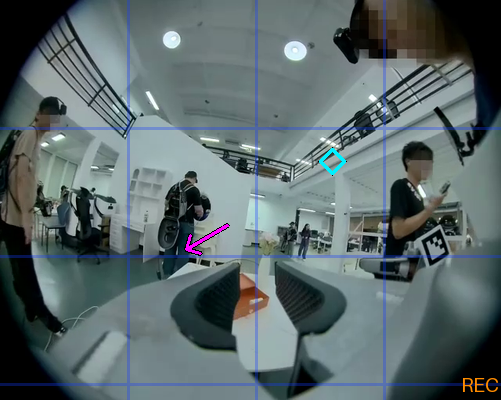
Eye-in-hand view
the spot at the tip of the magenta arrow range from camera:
1.6m
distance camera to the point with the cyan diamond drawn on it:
2.3m
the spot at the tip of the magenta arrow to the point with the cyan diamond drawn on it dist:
3.3m
